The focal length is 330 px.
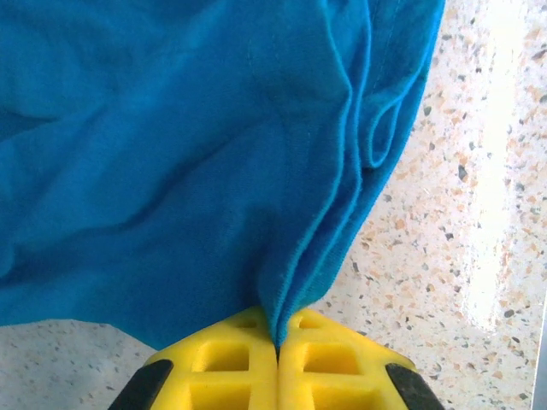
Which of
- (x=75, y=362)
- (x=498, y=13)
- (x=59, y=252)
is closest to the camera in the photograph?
(x=498, y=13)

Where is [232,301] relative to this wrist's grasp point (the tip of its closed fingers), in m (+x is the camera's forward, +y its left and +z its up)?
(0.032, 0.017, -0.002)

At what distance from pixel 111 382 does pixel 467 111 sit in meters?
0.20

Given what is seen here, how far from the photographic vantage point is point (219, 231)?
126 millimetres

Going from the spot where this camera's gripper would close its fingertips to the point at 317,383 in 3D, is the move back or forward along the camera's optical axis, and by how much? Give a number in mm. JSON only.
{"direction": "back", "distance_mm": 36}

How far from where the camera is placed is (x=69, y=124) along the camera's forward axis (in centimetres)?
14.2

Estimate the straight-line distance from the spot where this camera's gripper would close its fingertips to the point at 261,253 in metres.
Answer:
0.03

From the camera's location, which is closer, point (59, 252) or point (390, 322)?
point (390, 322)

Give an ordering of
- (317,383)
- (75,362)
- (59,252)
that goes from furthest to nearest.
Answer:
(75,362) → (59,252) → (317,383)

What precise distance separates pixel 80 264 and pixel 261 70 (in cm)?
11.5

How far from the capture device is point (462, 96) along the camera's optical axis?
0.363 ft

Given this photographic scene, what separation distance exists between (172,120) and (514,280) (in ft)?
0.46

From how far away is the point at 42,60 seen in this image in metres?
0.14

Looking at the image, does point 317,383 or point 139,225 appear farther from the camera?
point 139,225

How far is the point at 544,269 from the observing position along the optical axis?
0.373 feet

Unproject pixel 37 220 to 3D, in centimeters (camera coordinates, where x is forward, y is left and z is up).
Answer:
(14.5, 10.4, -0.7)

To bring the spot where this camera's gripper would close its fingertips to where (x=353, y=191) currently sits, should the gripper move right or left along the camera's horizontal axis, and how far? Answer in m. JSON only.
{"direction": "right", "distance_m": 0.024}

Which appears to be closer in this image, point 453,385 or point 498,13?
point 498,13

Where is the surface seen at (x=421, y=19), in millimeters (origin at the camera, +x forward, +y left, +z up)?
(106, -48, 60)

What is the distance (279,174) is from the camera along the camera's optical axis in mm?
118

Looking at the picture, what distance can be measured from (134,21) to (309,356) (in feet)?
0.45

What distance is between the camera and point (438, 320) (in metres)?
0.12

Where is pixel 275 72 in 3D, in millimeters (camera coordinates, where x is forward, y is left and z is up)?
(117, -1, 47)

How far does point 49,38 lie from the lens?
0.462ft

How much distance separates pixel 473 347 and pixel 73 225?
17.0 cm

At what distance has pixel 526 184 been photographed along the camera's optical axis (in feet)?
0.36

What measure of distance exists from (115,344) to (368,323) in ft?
0.41
